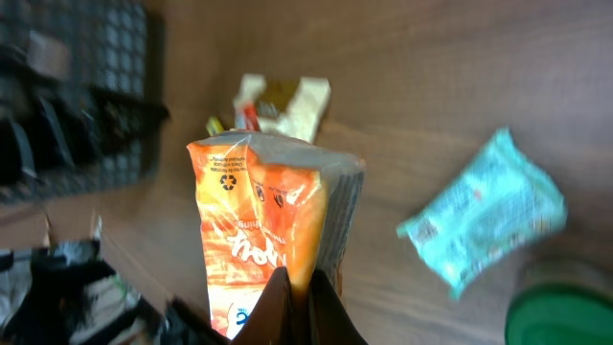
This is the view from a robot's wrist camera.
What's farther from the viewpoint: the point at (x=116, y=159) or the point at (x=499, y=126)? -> the point at (x=116, y=159)
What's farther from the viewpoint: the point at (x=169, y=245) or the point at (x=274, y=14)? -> the point at (x=169, y=245)
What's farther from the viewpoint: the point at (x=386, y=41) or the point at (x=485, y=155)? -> the point at (x=386, y=41)
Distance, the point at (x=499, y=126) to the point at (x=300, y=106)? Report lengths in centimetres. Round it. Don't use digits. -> twenty centimetres
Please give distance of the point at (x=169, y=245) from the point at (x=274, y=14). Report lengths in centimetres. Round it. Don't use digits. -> forty-seven centimetres
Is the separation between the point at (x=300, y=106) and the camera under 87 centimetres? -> yep
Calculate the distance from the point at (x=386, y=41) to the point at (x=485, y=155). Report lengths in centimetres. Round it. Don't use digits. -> fifteen centimetres
